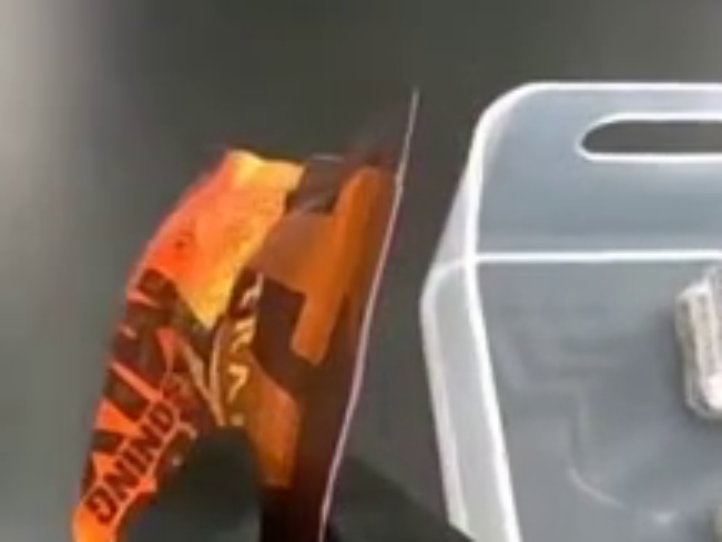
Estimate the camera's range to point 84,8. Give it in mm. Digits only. 375
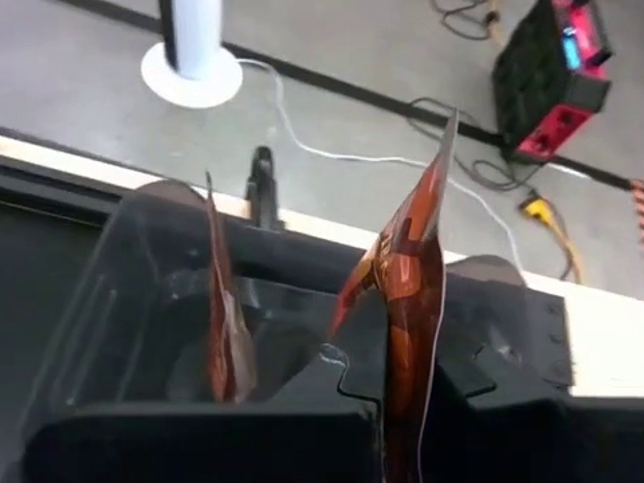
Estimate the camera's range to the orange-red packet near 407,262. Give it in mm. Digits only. 91
